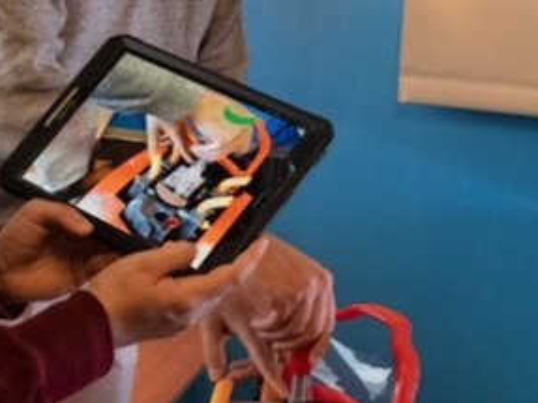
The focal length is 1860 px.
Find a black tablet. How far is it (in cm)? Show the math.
Pixel: (167, 152)
Opposite edges: (25, 141), (310, 164)
Size in the image = √((310 - 25)² + (164 - 141)²) = 286 px
True size ≈ 25.0 cm
Distance = focal length × true size / size in the image = 1860 × 25.0 / 286 = 162.6 cm
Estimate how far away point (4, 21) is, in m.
1.894
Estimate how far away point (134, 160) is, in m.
1.639
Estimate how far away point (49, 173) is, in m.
1.645
